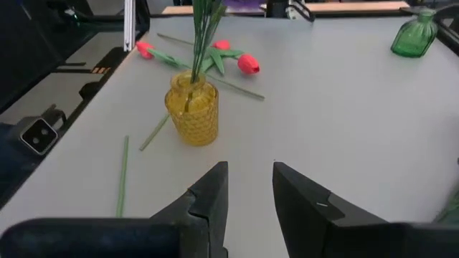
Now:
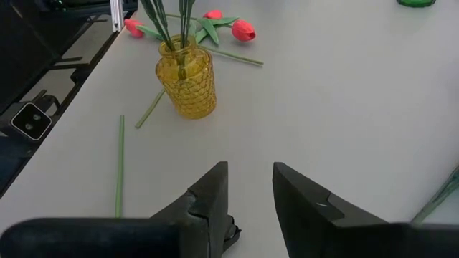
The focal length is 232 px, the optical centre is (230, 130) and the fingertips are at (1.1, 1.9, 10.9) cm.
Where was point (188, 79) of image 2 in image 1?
[194, 112]
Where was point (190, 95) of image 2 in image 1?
[195, 126]
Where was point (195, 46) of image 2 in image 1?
[204, 83]
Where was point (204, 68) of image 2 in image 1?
[210, 103]
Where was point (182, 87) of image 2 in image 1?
[188, 118]
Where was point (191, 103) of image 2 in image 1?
[195, 132]
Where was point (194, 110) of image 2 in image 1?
[197, 138]
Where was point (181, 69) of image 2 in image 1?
[188, 102]
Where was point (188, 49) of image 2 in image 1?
[198, 85]
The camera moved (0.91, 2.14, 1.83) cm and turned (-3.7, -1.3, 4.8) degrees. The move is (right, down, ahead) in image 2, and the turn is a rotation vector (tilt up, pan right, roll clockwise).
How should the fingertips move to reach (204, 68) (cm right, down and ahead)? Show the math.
Match in image 1: (210, 103)
Lens distortion: small
Without the rotation = (210, 103) rotated by (3.7, 1.3, -4.8) degrees = (212, 89)
Disparity in y = 89 - 68 = 21 px
Pixels from centre = 89 - 130 = -41 px
Depth = (focal length * move down - pixels from centre * move ahead) / disparity = (232 * 2.14 - (-41) * 1.83) / 21 = (496.48 - (-75.03)) / 21 = 571.51 / 21 = 27.2 cm
Right of the camera = (x - centre x) * depth / focal length = (204 - 230) * 27.2 / 232 = -3.0 cm
Down from the camera = (y - centre y) * depth / focal length = (68 - 130) * 27.2 / 232 = -7.3 cm
From the fingertips = (right, down, depth) - fingertips = (-3.0, -7.3, 27.2) - (1.1, 1.9, 10.9) = (-4.1, -9.2, 16.3) cm
Would closing now pinch that exact spot? no
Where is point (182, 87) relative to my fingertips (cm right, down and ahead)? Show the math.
Match in image 1: (188, 118)
Lens distortion: small
Without the rotation = (188, 118) rotated by (3.7, 1.3, -4.8) degrees = (192, 106)
Disparity in y = 106 - 87 = 19 px
Pixels from centre = 106 - 130 = -24 px
Depth = (focal length * move down - pixels from centre * move ahead) / disparity = (232 * 2.14 - (-24) * 1.83) / 19 = (496.48 - (-43.92)) / 19 = 540.4 / 19 = 28.4 cm
Right of the camera = (x - centre x) * depth / focal length = (182 - 230) * 28.4 / 232 = -5.9 cm
Down from the camera = (y - centre y) * depth / focal length = (87 - 130) * 28.4 / 232 = -5.3 cm
From the fingertips = (right, down, depth) - fingertips = (-5.9, -5.3, 28.4) - (1.1, 1.9, 10.9) = (-7.0, -7.2, 17.5) cm
Would closing now pinch that exact spot? no
